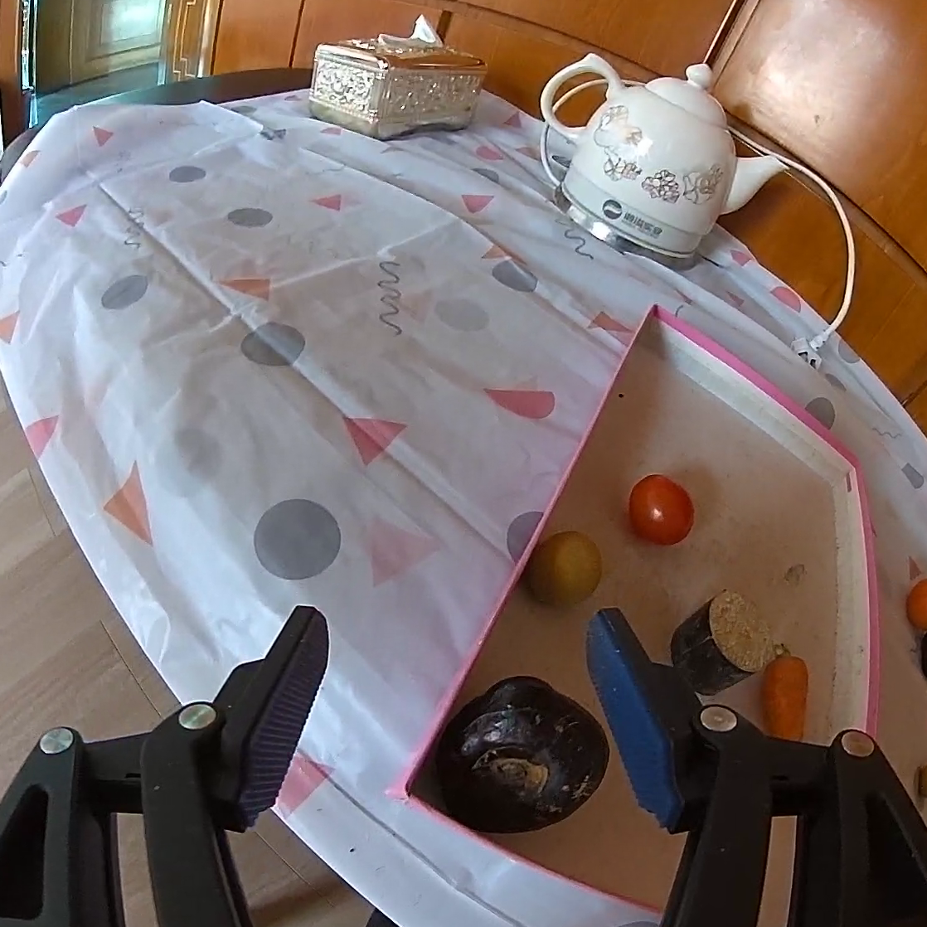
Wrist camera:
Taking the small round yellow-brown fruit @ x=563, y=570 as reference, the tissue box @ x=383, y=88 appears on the left side in the photo.
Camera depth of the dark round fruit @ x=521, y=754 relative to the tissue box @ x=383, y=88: closer.
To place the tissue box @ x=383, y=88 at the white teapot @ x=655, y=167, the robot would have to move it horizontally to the right in the image.
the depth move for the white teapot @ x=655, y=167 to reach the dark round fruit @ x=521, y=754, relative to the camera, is closer
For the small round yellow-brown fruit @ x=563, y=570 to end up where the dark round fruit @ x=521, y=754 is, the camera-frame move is 1.9 cm to the left, 4.2 cm down and 4.8 cm back.
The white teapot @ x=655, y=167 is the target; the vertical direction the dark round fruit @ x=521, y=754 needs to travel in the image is up.
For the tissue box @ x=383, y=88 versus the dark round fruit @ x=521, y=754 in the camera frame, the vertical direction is up.
